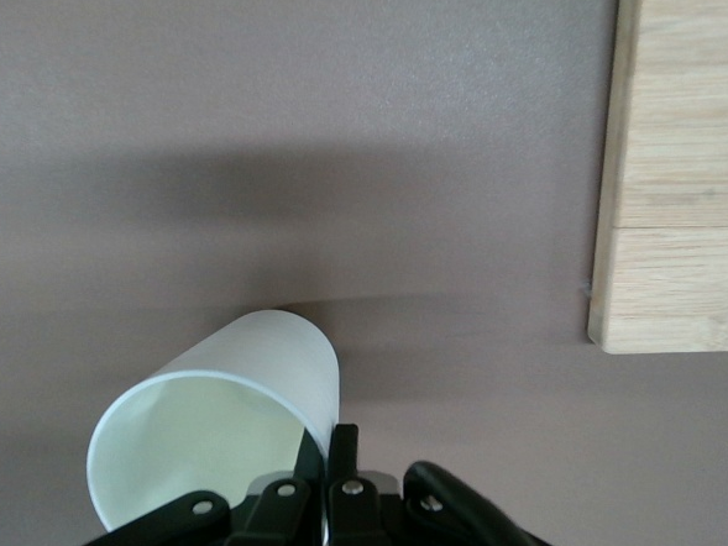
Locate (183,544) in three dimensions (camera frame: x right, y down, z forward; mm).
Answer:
(-38, 58, 100)

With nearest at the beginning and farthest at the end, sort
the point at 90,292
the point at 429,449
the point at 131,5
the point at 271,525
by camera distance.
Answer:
the point at 271,525 → the point at 131,5 → the point at 90,292 → the point at 429,449

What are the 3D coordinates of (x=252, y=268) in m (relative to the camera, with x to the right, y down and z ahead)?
(-0.048, -0.002, 0.208)

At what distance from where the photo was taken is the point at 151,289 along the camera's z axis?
8.30 inches

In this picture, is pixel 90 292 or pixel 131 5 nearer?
pixel 131 5

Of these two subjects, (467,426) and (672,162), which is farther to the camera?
(467,426)

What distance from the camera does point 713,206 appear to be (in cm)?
18.5

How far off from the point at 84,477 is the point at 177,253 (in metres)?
0.132

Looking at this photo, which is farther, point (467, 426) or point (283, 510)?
point (467, 426)

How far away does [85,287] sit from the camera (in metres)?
0.211

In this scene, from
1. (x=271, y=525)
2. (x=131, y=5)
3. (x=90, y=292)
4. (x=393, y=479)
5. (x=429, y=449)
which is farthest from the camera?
(x=429, y=449)

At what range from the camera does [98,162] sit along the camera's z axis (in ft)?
0.641

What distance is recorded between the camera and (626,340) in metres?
0.201

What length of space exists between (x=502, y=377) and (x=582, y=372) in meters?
0.037

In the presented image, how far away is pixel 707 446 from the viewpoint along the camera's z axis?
232mm

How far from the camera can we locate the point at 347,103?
0.619 ft

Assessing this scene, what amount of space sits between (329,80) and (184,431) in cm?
14.8

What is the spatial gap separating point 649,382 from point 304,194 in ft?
0.592

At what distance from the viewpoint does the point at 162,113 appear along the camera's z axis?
190 millimetres

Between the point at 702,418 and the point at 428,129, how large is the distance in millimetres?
190

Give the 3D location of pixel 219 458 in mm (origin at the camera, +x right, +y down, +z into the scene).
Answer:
(-58, 74, 189)

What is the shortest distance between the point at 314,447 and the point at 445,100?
0.137 meters

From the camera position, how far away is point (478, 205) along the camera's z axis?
0.200 m
